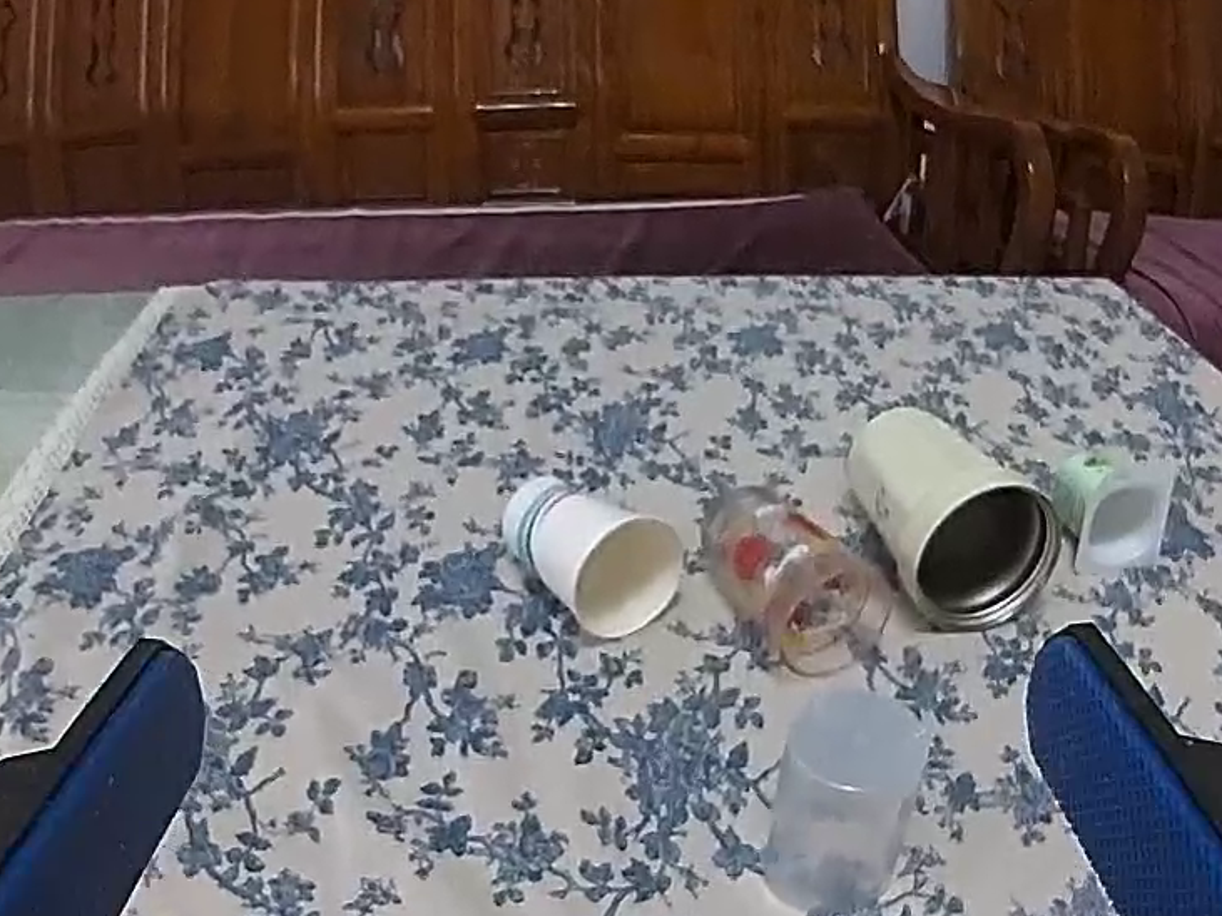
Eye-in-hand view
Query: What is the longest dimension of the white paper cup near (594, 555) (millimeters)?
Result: 103 millimeters.
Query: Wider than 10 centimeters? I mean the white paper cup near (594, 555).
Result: No.
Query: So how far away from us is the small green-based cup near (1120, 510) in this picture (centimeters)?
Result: 56.9 centimeters.
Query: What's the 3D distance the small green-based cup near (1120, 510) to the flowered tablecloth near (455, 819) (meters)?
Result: 0.421 meters.
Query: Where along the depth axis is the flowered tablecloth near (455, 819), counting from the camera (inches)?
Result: 16.4 inches.
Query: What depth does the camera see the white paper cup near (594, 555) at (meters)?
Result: 0.508 meters.
